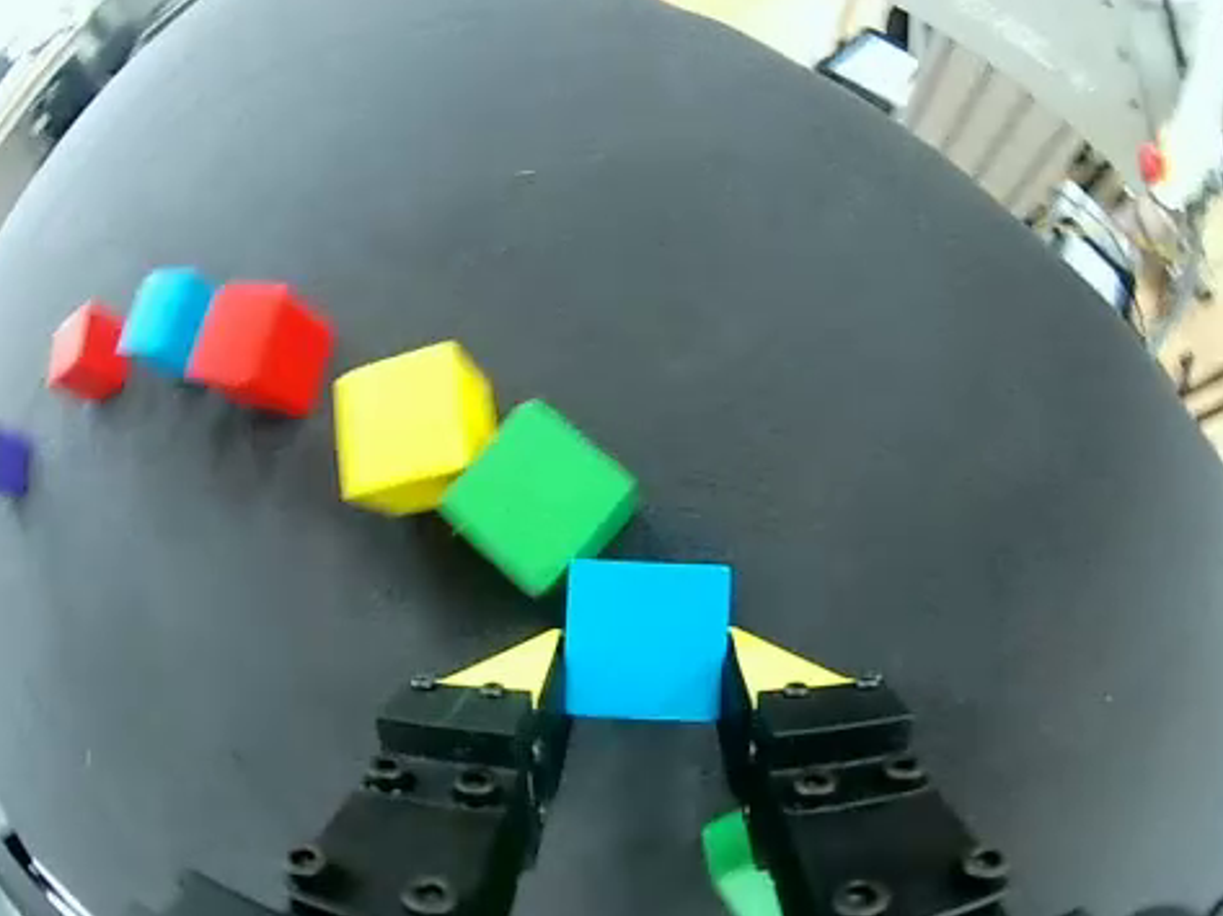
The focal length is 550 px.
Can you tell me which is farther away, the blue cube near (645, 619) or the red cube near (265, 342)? The red cube.
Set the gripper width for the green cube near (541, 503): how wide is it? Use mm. 31 mm.
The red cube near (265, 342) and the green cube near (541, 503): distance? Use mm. 91 mm.
